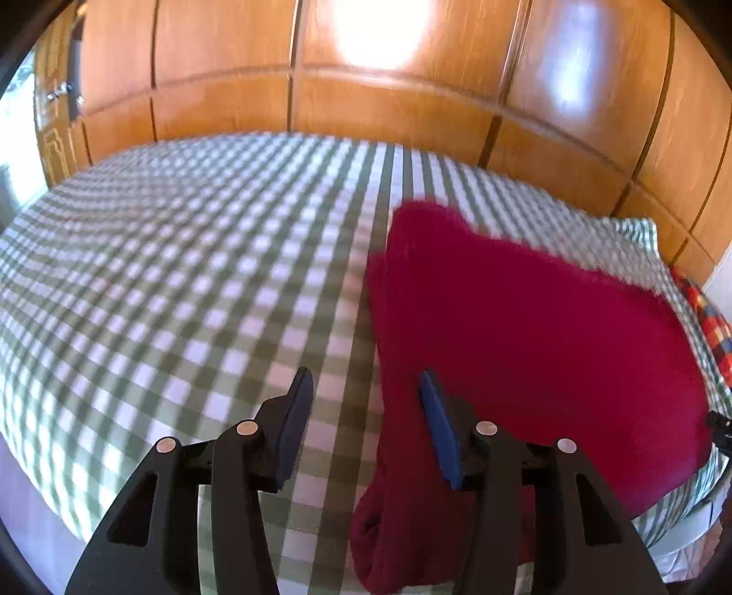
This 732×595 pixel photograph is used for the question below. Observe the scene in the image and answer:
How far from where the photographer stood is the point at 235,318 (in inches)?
6.10

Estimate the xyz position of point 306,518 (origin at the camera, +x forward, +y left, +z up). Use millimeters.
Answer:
(88, 23, -87)

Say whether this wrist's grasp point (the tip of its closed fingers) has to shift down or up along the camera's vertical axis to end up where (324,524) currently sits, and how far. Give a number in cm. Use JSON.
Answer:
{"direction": "down", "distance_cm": 5.5}

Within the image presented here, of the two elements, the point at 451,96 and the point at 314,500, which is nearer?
the point at 314,500

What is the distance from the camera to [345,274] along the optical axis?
19.5 centimetres

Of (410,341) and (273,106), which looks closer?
(410,341)

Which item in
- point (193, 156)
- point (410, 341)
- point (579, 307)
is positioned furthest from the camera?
point (193, 156)

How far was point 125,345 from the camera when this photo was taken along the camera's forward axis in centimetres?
12.7

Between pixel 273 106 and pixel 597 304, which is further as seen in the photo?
pixel 273 106

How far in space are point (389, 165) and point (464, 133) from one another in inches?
7.45

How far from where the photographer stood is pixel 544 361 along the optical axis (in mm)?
157

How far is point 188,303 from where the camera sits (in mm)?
159

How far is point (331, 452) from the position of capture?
0.112 m

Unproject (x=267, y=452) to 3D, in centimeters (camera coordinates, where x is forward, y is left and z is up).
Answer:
(6.6, 2.6, -4.1)

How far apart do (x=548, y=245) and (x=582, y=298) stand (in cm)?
11.1

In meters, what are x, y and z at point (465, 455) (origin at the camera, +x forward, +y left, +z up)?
(0.067, -0.029, -0.043)

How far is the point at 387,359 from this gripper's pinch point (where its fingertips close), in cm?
1.5

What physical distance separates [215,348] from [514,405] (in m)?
0.169

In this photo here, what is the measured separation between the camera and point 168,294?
162mm

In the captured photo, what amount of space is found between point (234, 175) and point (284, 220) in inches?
5.96

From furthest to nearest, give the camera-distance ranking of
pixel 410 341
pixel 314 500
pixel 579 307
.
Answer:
pixel 579 307 > pixel 410 341 > pixel 314 500

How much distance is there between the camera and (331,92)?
378mm

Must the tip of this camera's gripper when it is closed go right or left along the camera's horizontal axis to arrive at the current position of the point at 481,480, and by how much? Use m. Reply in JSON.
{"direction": "right", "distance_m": 0.031}

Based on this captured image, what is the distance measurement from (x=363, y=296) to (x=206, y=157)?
378 millimetres

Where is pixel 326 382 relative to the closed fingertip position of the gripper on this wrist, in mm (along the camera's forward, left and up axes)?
(6, 18, -5)

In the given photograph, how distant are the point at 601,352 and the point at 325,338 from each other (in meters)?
0.215

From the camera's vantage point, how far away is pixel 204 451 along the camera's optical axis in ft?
0.214
